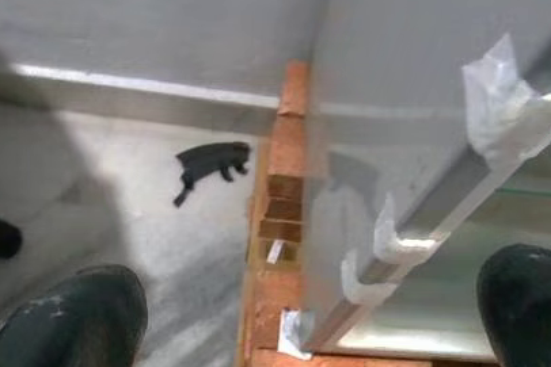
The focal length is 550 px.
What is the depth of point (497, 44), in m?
0.202
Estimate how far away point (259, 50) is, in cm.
76.3
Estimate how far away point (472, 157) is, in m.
0.218
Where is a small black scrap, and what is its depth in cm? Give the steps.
Pixel: (208, 167)
Edge pixels: (181, 178), (248, 147)
Size in the image = √((248 - 181)² + (178 - 147)²) = 74 px
True size ≈ 12.1 cm
Distance from the camera = focal length · true size / size in the image = 550 · 12.1 / 74 = 89.9 cm
